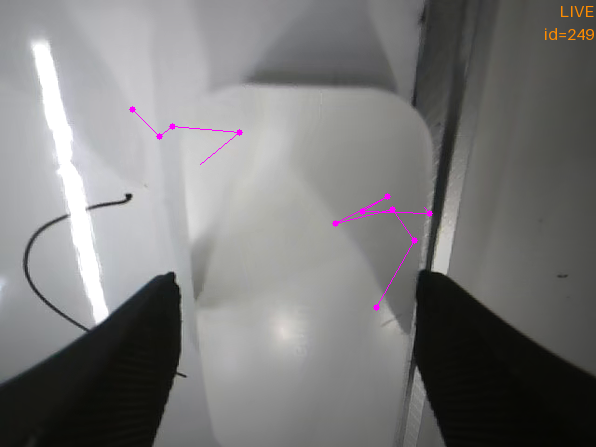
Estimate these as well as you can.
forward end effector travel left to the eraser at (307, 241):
0.9 cm.
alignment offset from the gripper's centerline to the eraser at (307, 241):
Right 0.3 cm / up 1.3 cm.
